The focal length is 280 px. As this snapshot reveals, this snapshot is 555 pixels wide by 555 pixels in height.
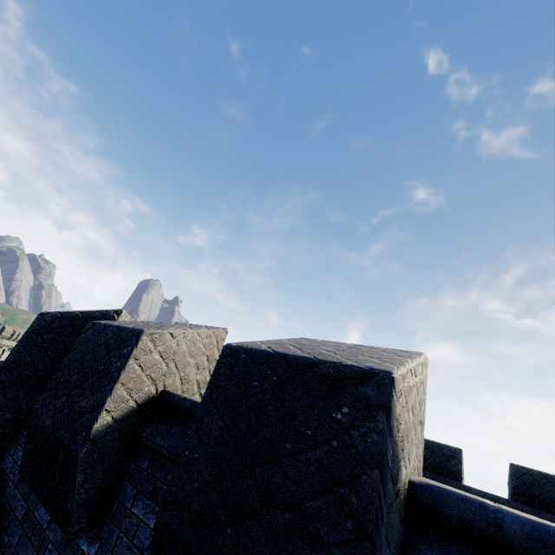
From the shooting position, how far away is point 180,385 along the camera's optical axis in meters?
3.35

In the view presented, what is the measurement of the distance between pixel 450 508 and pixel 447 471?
1025 centimetres

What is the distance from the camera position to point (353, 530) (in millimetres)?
1258

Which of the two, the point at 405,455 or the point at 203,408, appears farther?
the point at 203,408

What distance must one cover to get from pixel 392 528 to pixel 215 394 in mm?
1284

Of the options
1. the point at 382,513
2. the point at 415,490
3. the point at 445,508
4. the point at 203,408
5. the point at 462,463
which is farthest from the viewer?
the point at 462,463

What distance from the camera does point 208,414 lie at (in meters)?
1.98

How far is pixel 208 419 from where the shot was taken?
6.43 ft

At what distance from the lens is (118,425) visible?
2.75 metres

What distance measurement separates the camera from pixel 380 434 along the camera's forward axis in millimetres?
1402

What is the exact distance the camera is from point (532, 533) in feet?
4.40

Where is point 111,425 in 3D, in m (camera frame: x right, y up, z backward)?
(-1.62, -1.44, -2.70)

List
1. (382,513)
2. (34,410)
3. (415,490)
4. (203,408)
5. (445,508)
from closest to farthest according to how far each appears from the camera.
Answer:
(382,513)
(445,508)
(415,490)
(203,408)
(34,410)

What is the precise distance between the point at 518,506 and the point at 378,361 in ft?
33.9

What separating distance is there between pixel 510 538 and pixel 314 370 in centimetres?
121

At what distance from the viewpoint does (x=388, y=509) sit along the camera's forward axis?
1.29 meters

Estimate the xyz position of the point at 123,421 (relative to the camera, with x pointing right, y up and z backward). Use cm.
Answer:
(-155, -145, -280)

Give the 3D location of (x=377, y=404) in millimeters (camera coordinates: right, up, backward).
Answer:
(534, -677, -1479)

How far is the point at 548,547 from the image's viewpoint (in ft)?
4.25

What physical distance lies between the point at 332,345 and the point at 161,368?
6.38ft

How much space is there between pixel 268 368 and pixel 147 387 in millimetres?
1808

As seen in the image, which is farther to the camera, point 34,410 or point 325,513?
point 34,410

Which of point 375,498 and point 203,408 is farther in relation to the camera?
point 203,408
